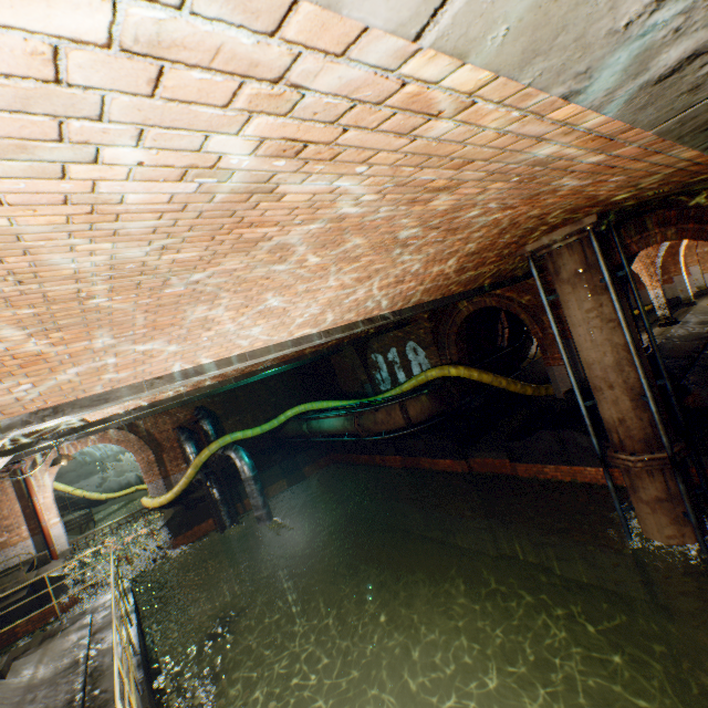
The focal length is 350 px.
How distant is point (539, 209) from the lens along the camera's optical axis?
3883mm

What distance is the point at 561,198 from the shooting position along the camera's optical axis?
351 centimetres

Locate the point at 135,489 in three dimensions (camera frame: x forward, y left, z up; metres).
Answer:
(22.80, 14.07, -8.73)

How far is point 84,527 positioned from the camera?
1800 cm

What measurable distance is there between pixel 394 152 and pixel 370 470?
55.2 ft

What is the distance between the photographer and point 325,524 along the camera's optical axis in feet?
60.2

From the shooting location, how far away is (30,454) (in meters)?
10.7

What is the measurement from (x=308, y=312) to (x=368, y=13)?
419 cm

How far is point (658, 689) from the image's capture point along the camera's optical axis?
7.56m

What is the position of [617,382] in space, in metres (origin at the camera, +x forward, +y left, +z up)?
(6.32, -4.71, -0.50)

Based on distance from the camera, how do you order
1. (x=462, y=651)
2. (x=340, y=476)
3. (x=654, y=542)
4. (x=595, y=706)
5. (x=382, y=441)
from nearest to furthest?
(x=654, y=542)
(x=595, y=706)
(x=462, y=651)
(x=382, y=441)
(x=340, y=476)

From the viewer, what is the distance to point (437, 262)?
16.6 feet

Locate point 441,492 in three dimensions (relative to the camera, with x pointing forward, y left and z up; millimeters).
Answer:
(13477, -3348, -5285)

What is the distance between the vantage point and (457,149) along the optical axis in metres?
1.45

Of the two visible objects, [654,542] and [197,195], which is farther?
[654,542]

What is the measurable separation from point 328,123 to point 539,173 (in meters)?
1.78

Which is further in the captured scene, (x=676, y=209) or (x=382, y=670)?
(x=382, y=670)

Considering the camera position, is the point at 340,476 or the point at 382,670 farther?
the point at 340,476

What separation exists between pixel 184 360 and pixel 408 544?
14.5 metres

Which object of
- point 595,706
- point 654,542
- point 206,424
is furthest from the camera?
point 206,424

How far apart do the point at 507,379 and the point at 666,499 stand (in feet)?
20.4

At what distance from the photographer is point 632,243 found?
8945mm

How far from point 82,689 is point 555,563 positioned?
37.8ft
